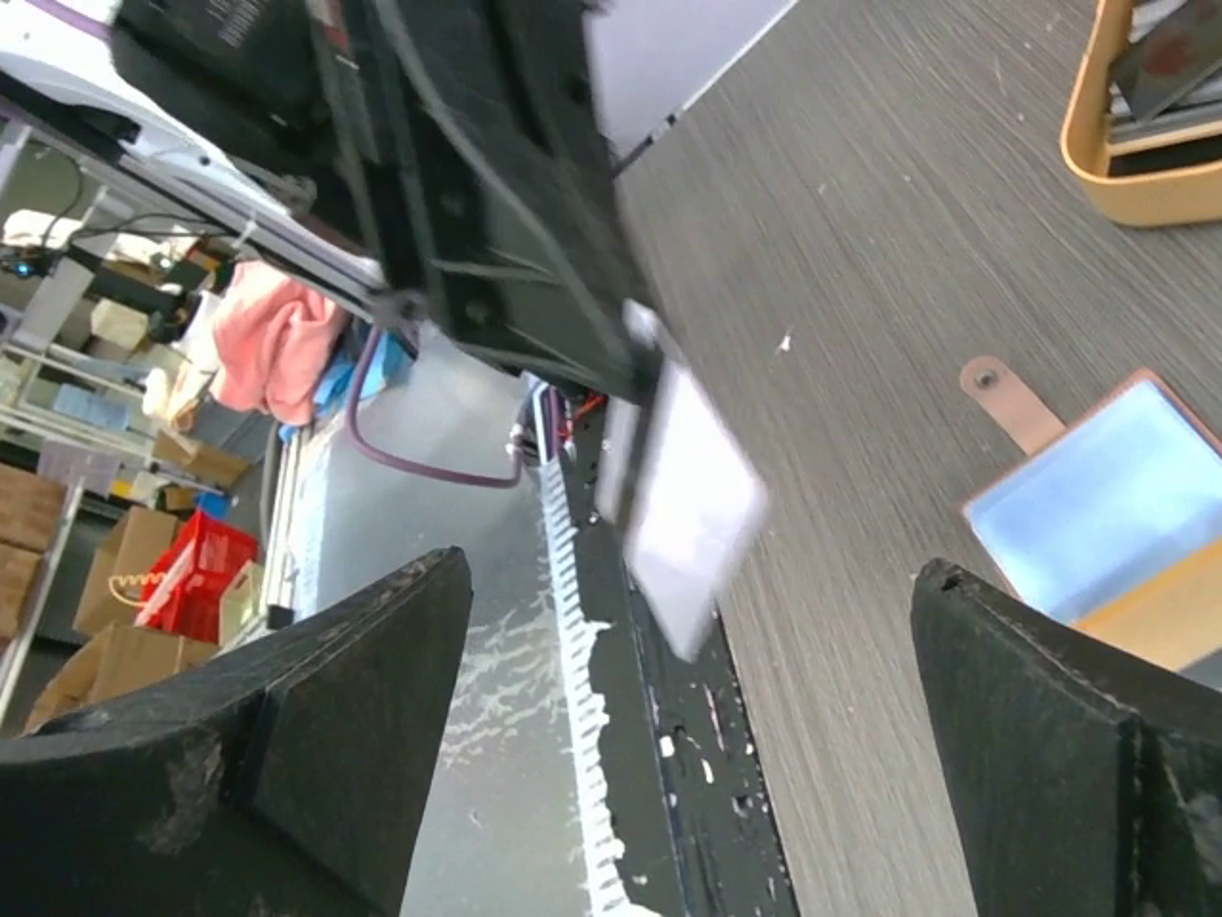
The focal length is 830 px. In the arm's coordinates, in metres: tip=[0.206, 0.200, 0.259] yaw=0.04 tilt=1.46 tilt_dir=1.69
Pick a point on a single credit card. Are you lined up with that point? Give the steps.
Single credit card: at (688, 493)
Where the gripper would land if lowered straight down: (1090, 783)
Offset right in the picture ≈ -0.015 m
Offset up in the picture ≈ 0.029 m
Picture right, in the arm's axes = (cos(yaw), sin(yaw)) = (cos(0.04), sin(0.04)) = (0.999, 0.040)
Picture up, in the arm's axes = (-sin(yaw), cos(yaw)) = (-0.040, 0.999)
Move = offset right × picture right + offset up × picture up = -0.015 × (0.999, 0.040) + 0.029 × (-0.040, 0.999) = (-0.016, 0.028) m
Target = tip + move = (0.206, 0.200) + (-0.016, 0.028) = (0.190, 0.228) m
Distance to move = √((-0.016)² + 0.028²) = 0.032 m
Lined up (within 0.02 m)? 0.032 ≥ 0.02, so no
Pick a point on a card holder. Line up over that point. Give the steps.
Card holder: at (1148, 518)
Where the gripper would land if lowered straight down: (1090, 783)
Offset right in the picture ≈ 0.050 m
Offset up in the picture ≈ 0.093 m
Picture right, in the arm's axes = (cos(yaw), sin(yaw)) = (cos(0.04), sin(0.04)) = (0.999, 0.040)
Picture up, in the arm's axes = (-sin(yaw), cos(yaw)) = (-0.040, 0.999)
Move = offset right × picture right + offset up × picture up = 0.050 × (0.999, 0.040) + 0.093 × (-0.040, 0.999) = (0.046, 0.095) m
Target = tip + move = (0.206, 0.200) + (0.046, 0.095) = (0.252, 0.295) m
Distance to move = √(0.046² + 0.095²) = 0.106 m
Lined up to begin with (within 0.02 m)? 0.106 ≥ 0.02, so no
